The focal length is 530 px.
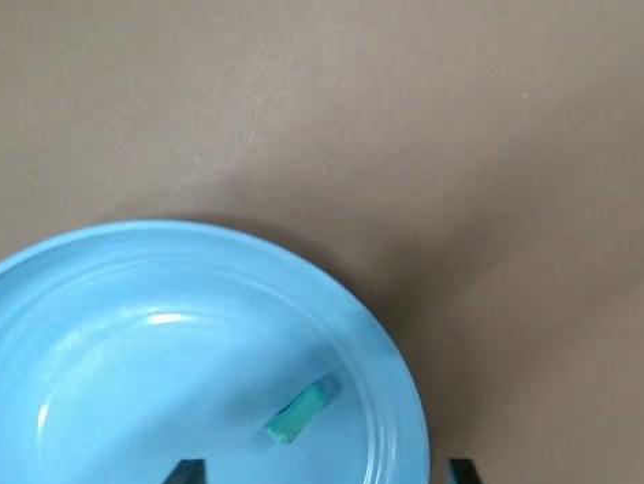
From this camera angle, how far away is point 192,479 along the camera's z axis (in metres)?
0.140

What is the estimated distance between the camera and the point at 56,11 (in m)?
0.200

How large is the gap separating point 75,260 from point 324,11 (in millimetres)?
129

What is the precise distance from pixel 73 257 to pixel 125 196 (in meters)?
0.030

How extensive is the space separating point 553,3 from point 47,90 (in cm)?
19.4

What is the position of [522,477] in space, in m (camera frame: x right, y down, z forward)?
(0.091, 0.107, 0.228)

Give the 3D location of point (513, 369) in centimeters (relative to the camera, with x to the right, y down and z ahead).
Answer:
(8.3, 5.6, 22.2)

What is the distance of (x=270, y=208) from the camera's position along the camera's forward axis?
211 millimetres

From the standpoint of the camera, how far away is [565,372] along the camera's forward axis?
22.3 centimetres

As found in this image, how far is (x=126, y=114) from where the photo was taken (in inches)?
8.07

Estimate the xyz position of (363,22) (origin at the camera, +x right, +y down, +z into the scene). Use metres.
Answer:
(0.016, -0.082, 0.205)

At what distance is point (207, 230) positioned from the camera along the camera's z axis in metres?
0.187

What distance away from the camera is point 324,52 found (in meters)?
0.205

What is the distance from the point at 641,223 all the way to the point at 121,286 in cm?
21.4

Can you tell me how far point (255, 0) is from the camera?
0.664 feet

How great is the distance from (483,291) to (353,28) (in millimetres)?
116

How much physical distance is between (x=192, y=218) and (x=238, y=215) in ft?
0.059

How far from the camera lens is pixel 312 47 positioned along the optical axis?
20.5cm
